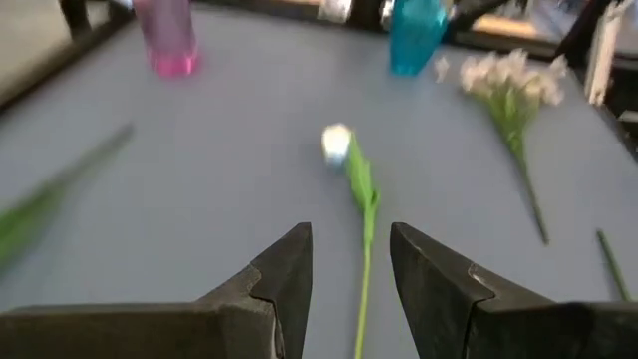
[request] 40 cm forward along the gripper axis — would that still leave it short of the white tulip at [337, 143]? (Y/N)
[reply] N
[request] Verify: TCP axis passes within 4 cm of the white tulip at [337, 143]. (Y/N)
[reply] Y
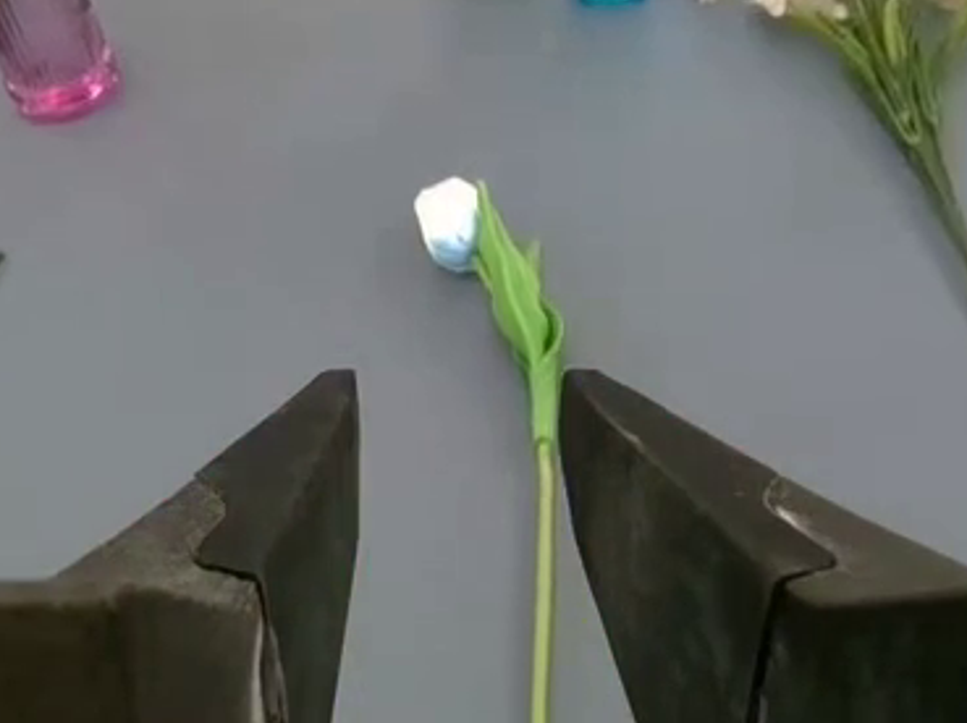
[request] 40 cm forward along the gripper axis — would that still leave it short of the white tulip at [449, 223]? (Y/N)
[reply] N
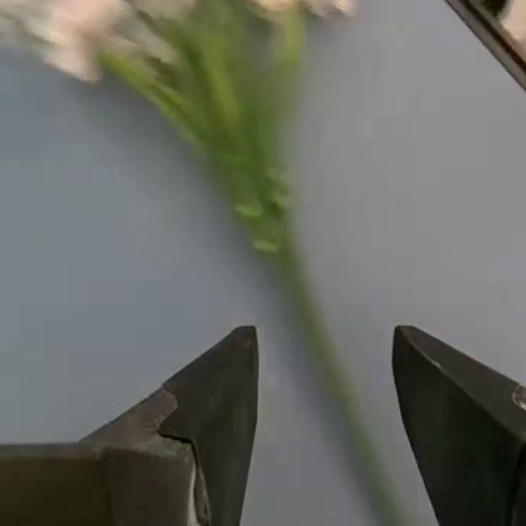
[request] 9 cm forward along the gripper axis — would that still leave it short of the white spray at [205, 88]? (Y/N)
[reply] Y
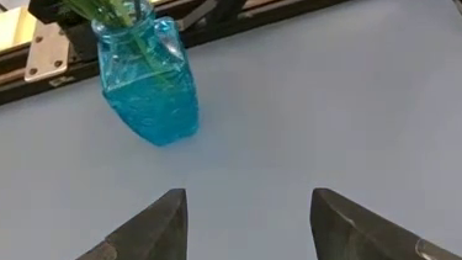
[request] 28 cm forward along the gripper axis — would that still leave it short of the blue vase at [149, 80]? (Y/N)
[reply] N
